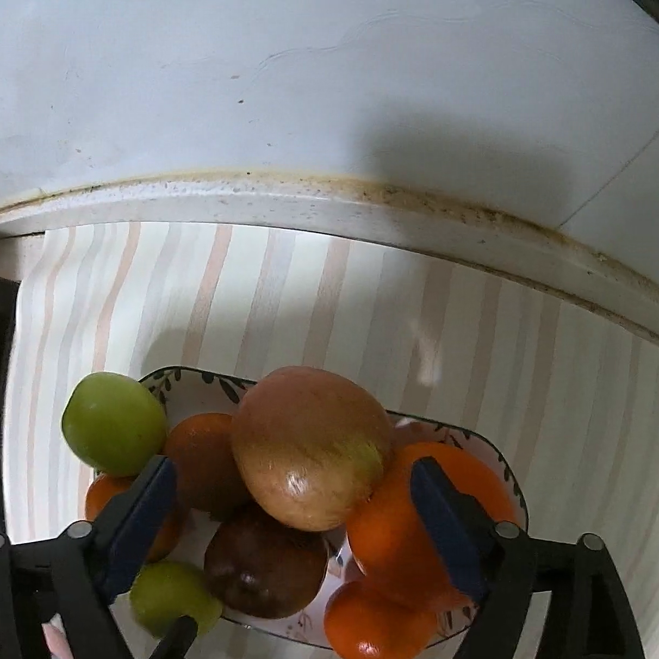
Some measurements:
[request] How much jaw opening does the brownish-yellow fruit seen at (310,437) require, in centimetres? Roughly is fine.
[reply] 6 centimetres
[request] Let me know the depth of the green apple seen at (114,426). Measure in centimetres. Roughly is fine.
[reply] 15 centimetres
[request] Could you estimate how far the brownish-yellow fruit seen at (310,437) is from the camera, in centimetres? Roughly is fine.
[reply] 11 centimetres
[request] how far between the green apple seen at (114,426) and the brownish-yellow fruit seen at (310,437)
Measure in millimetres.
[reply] 98 millimetres
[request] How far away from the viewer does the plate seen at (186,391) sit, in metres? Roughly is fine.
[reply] 0.19 metres
